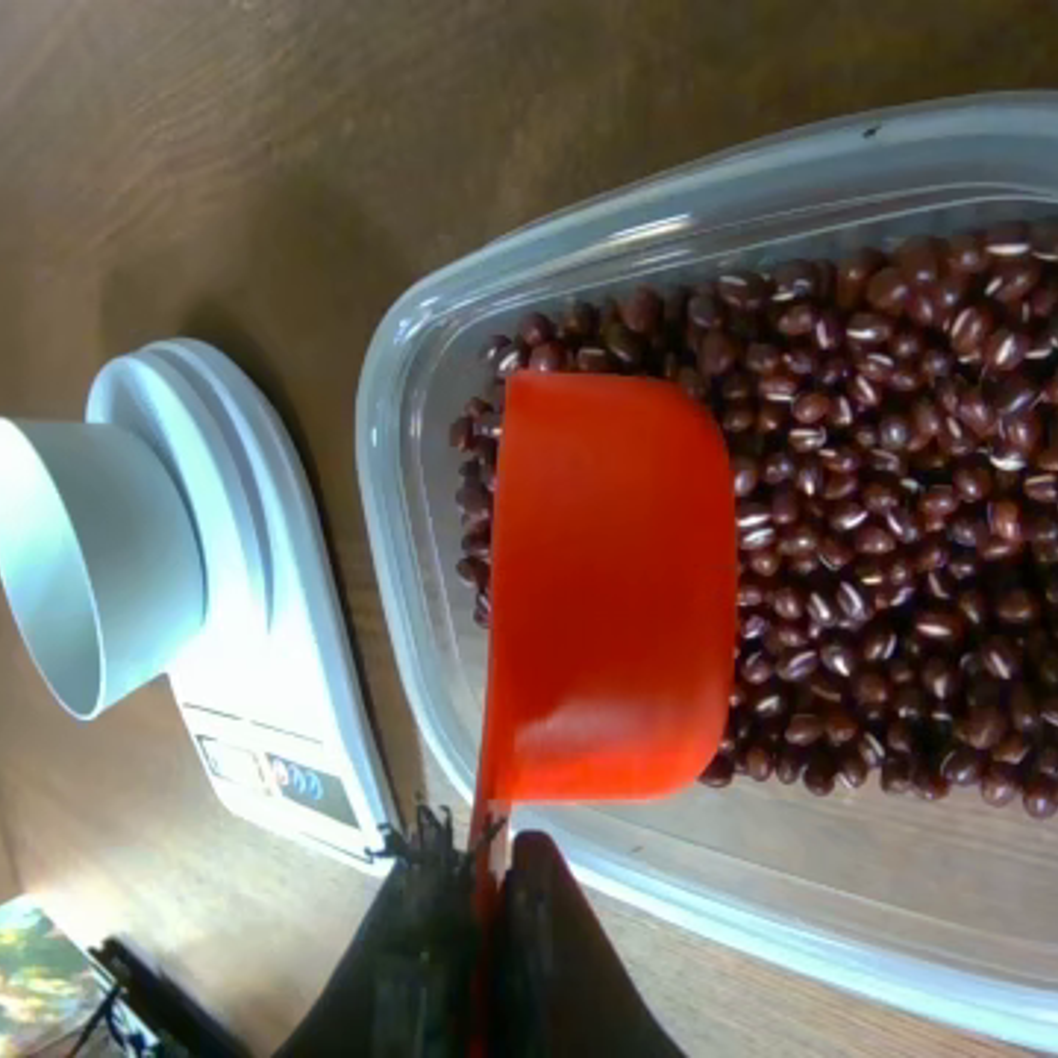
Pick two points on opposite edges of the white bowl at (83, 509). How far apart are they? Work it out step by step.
True size ~ 10.1 cm
Opposite edges: (49, 421), (144, 683)
Size in pixels = sqrt((144 - 49)**2 + (683 - 421)**2) = 279 px
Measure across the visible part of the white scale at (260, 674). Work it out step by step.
True size ~ 21.8 cm
Opposite edges: (162, 343), (324, 850)
Size in pixels = sqrt((324 - 162)**2 + (850 - 343)**2) = 532 px
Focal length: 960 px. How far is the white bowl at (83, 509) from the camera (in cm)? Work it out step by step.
Depth = focal length * true size / size in pixels = 960 * 10.1 / 279 = 34.8 cm
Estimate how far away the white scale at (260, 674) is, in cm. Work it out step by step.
Depth = focal length * true size / size in pixels = 960 * 21.8 / 532 = 39.3 cm
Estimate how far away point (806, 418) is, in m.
0.156
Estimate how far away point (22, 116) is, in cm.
50.1
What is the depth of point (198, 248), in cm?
38.8
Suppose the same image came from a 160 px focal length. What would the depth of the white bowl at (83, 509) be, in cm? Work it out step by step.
Depth = focal length * true size / size in pixels = 160 * 10.1 / 279 = 5.8 cm
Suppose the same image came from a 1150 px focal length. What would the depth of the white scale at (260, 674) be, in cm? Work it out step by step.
Depth = focal length * true size / size in pixels = 1150 * 21.8 / 532 = 47.1 cm
